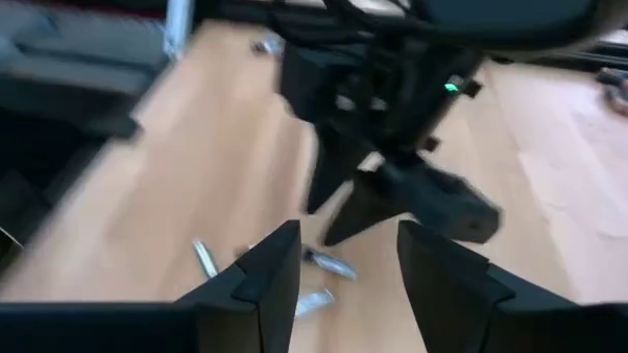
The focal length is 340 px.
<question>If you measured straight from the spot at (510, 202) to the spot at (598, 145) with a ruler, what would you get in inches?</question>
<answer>6.7</answer>
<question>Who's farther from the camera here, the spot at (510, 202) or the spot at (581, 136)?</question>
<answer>spot at (581, 136)</answer>
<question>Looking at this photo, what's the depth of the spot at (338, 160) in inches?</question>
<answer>9.9</answer>
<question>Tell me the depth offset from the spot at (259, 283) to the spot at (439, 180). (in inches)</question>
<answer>3.8</answer>
